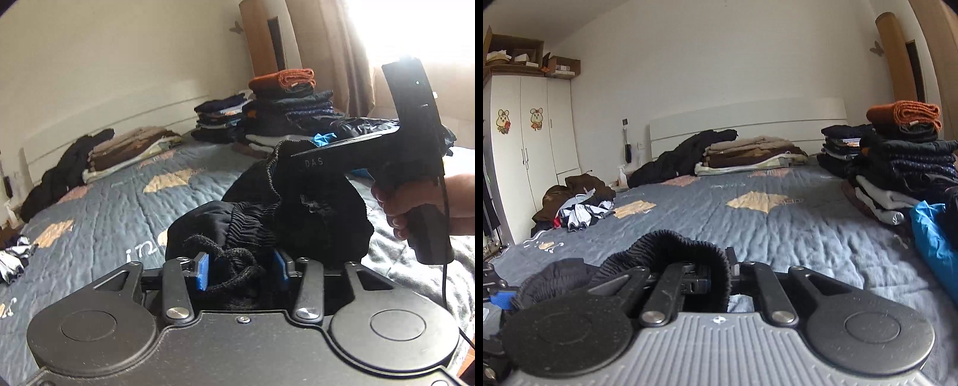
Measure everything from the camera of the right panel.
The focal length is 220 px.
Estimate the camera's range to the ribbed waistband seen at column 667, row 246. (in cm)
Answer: 10.7 cm.
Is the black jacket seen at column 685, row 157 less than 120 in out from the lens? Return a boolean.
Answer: True
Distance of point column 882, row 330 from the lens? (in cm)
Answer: 4.1 cm.
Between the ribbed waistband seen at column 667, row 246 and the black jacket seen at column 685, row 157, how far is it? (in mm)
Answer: 1318 mm.
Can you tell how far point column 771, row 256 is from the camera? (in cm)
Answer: 39.8 cm.
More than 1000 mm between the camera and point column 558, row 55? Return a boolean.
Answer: True
